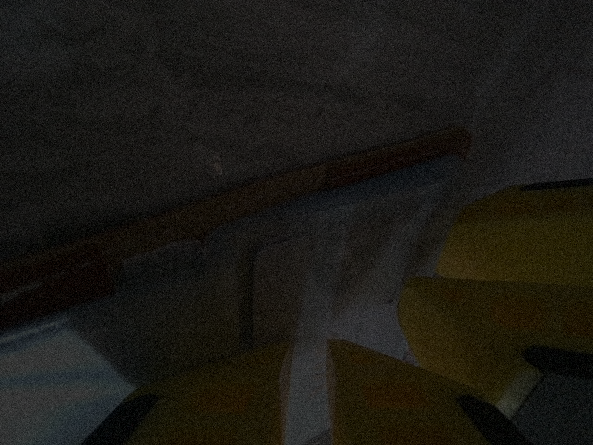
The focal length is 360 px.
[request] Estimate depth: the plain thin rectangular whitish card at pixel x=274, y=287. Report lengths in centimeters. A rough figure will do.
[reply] 7
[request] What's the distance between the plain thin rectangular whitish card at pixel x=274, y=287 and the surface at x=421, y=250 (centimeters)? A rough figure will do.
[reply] 5
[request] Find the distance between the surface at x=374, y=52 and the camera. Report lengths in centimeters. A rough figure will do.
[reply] 7
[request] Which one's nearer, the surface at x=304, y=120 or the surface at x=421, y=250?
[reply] surface at x=304, y=120
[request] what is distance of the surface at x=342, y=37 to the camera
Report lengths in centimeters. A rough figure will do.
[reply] 6
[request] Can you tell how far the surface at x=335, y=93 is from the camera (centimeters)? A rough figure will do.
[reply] 7
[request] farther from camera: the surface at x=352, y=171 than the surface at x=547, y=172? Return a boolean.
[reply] false
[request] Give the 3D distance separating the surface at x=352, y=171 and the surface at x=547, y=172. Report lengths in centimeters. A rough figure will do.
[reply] 16
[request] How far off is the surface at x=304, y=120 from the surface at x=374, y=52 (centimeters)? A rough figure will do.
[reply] 2
